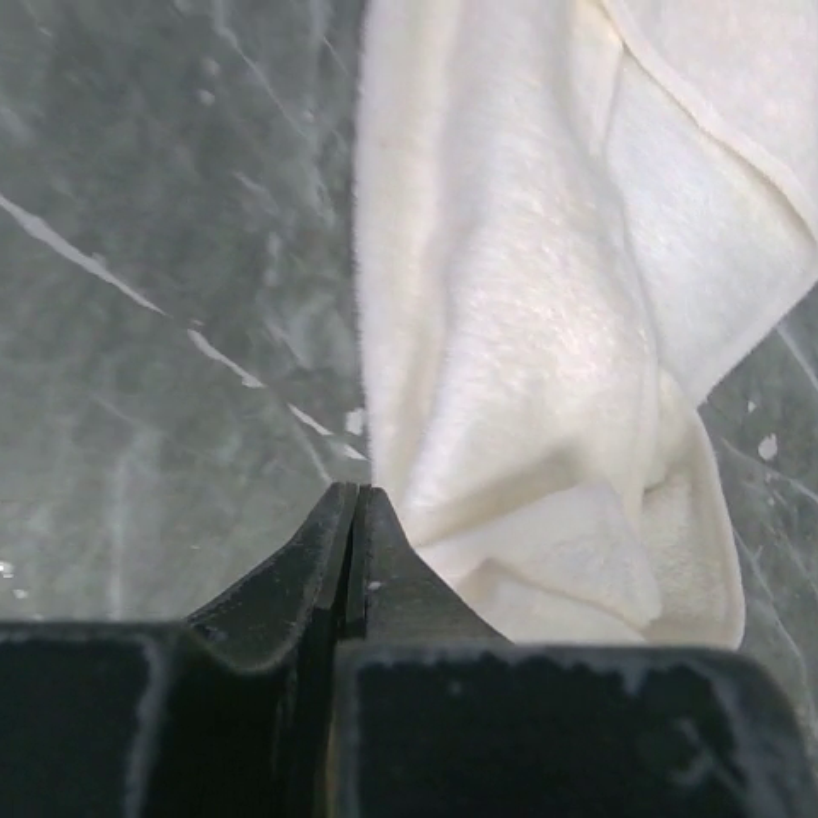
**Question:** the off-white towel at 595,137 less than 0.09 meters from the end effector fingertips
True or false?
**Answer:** false

